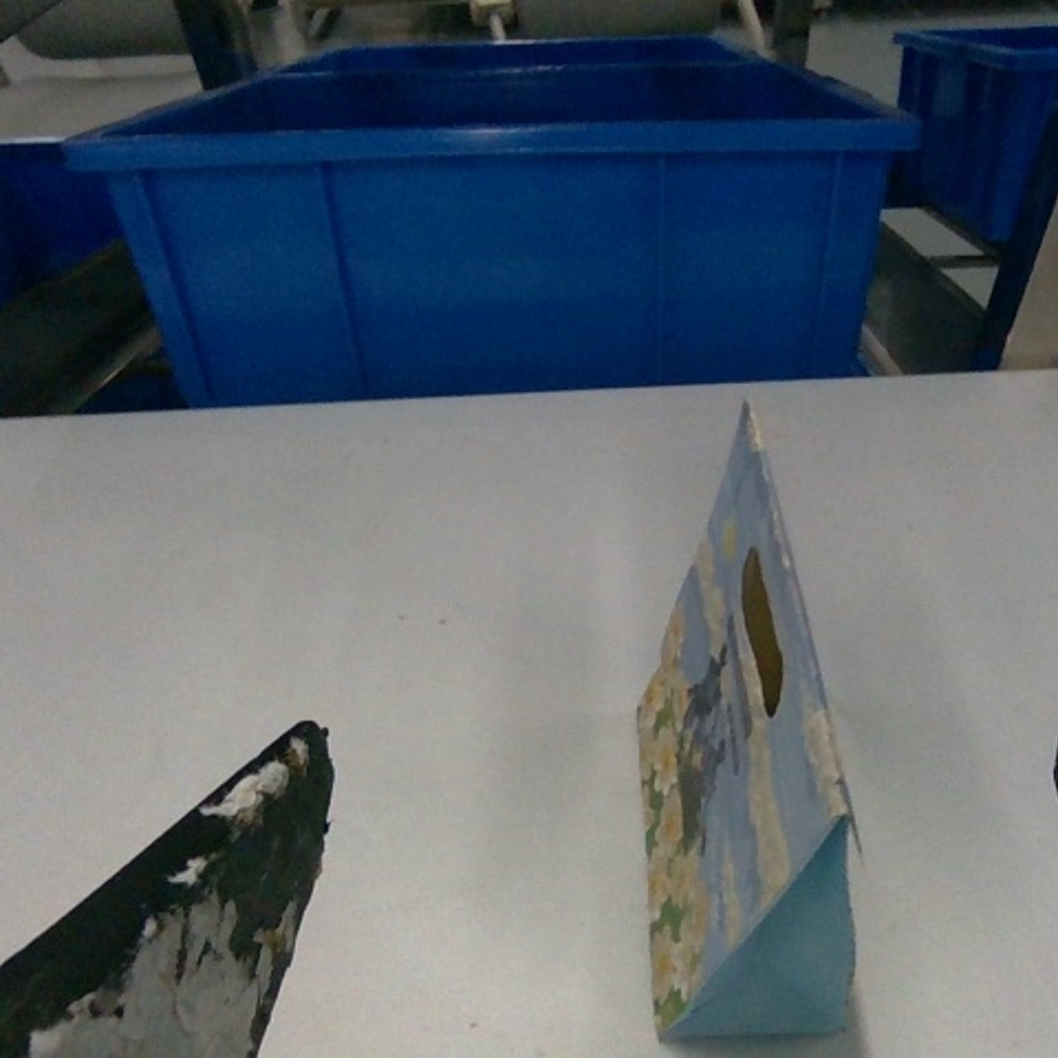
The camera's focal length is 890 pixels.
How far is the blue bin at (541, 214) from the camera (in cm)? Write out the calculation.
Physical size ≈ 44.0 cm
Edges: (123, 235), (885, 198)
Size in pixels = √((885 − 123)² + (235 − 198)²) = 763 px
Depth = focal length × physical size / size in pixels = 890 × 44.0 / 763 = 51.3 cm
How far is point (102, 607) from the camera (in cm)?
38.9
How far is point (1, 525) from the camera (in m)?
0.429
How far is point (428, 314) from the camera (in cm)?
53.5
